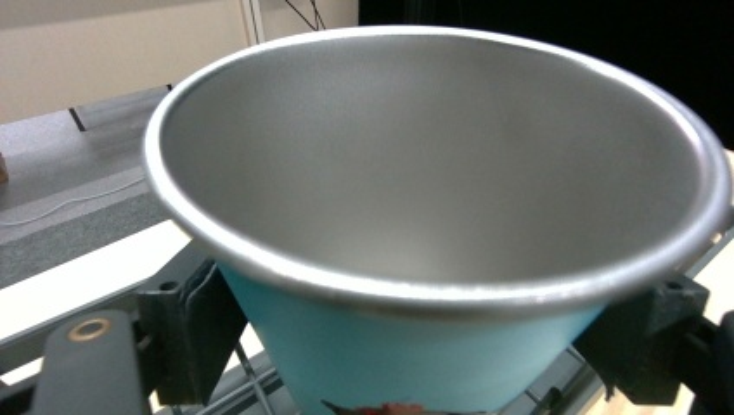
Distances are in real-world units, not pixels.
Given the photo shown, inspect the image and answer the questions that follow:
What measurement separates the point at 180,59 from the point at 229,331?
4.960ft

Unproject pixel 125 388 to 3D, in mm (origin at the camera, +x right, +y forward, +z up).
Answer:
(-32, 50, -24)

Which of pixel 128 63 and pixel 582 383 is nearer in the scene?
pixel 582 383

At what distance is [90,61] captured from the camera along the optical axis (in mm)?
1175

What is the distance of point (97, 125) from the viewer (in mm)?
1817

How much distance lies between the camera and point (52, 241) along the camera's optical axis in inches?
47.85

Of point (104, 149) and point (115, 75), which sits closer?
point (115, 75)

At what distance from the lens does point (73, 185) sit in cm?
144.3

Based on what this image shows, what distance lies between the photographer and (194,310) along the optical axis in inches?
2.70

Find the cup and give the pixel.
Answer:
(416, 217)

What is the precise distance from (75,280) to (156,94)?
2213 mm

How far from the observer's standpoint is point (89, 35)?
3.719ft

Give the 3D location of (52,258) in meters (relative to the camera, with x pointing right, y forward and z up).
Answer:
(-0.978, 1.158, -0.157)

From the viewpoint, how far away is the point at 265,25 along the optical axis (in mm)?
1457

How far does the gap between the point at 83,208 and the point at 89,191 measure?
4.23 inches

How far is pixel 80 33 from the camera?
1.12 meters

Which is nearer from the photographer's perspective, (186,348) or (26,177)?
(186,348)

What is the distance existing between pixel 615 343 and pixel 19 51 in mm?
1511
